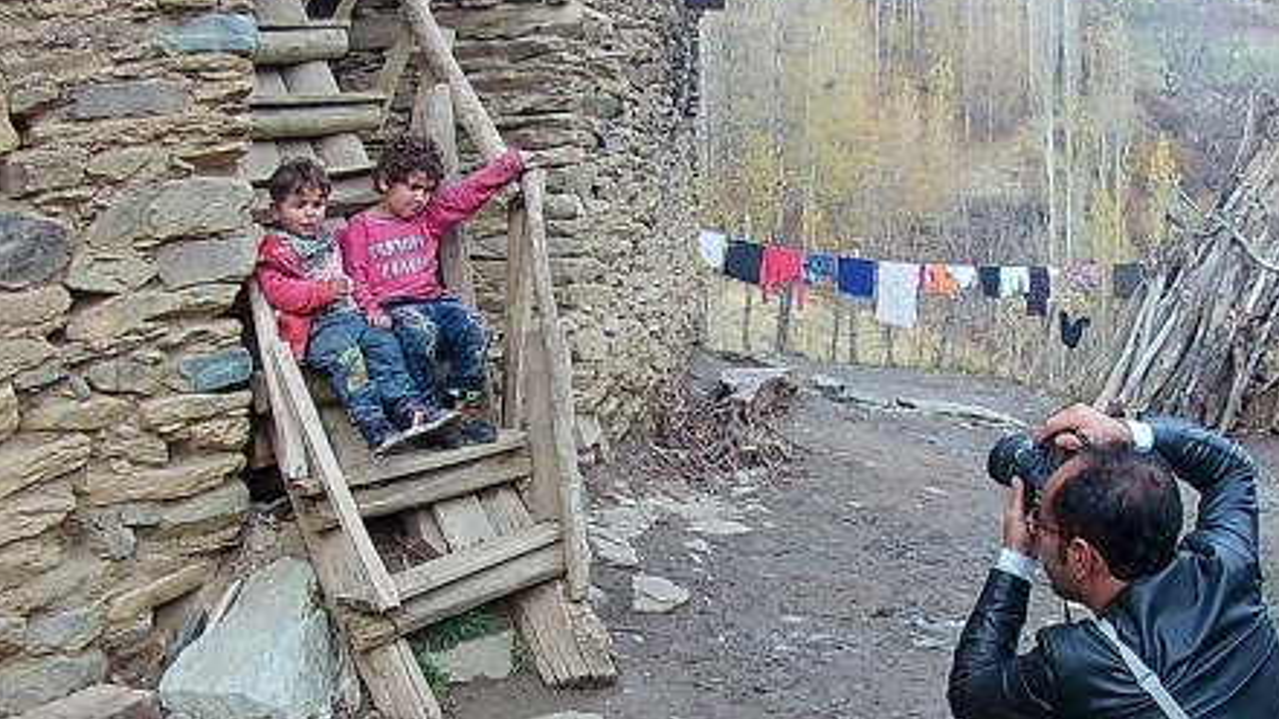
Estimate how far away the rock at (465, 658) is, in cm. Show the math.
Edge pixels: (426, 659), (514, 637)
True span ≈ 30.5 cm
Apparent span = sqrt((514 - 426)^2 + (659 - 637)^2) = 91 px
Focal length ≈ 1580 px
Distance from the camera = focal length * true span / apparent span = 1580 * 30.5 / 91 = 529.6 cm
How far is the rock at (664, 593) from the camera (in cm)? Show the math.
Edge pixels: (631, 593), (690, 593)
True span ≈ 24.2 cm
Apparent span = 690 - 631 = 59 px
Distance from the camera = focal length * true span / apparent span = 1580 * 24.2 / 59 = 648.1 cm
